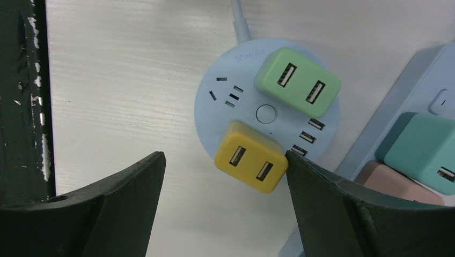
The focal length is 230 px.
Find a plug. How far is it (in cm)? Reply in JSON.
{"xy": [293, 80], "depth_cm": 12.1}
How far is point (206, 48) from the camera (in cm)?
19.1
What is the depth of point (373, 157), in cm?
17.4
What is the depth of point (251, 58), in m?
0.164
